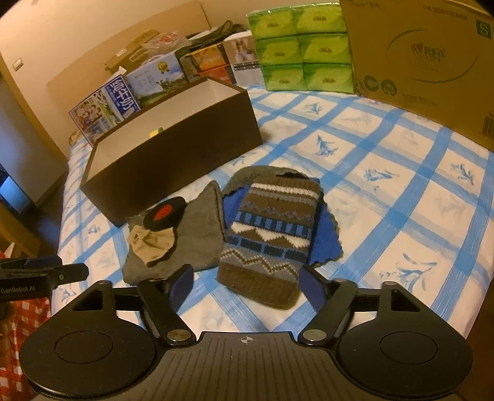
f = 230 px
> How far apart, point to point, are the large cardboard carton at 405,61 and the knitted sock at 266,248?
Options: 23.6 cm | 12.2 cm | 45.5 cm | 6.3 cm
45.5 cm
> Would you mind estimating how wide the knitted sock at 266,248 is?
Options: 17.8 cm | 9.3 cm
9.3 cm
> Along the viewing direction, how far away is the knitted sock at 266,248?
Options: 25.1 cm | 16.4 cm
25.1 cm
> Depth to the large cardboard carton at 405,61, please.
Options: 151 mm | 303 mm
303 mm
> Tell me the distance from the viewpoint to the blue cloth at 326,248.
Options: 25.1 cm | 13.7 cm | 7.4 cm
25.1 cm
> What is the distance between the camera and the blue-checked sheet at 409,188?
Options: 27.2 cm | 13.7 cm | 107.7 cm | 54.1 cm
27.2 cm
